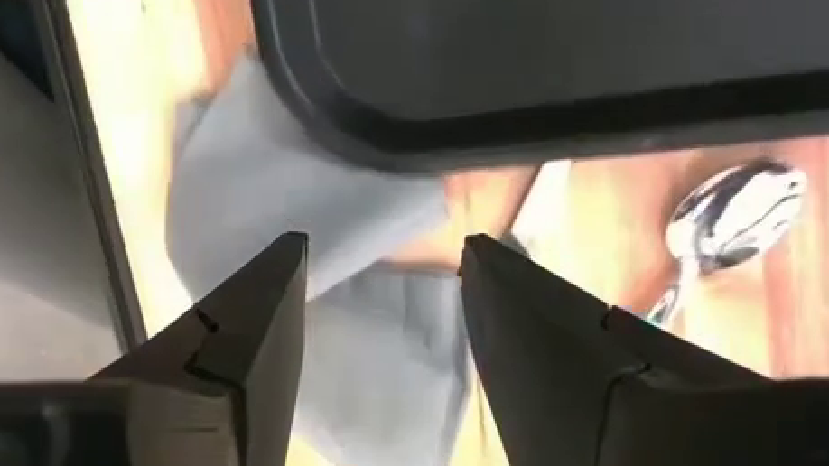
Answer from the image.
If this photo were cropped to just its left half, would most of the spoon at (732,217) survive the crop?
(A) yes
(B) no

B

Would pushing the spoon at (732,217) toward the gripper mean moving it leftward in the camera's view?
(A) yes
(B) no

A

